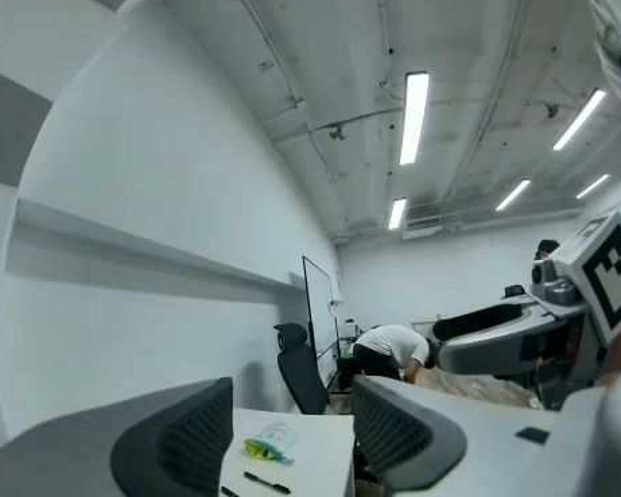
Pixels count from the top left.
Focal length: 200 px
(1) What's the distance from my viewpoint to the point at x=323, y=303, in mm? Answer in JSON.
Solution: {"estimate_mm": 2130}
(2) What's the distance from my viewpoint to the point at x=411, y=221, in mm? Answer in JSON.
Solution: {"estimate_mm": 4606}
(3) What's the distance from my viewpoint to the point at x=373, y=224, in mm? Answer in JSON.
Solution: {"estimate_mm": 4933}
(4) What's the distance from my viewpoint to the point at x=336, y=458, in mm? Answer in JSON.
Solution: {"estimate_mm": 389}
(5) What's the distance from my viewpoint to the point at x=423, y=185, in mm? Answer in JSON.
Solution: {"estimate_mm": 3766}
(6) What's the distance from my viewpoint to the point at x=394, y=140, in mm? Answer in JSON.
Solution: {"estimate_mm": 2680}
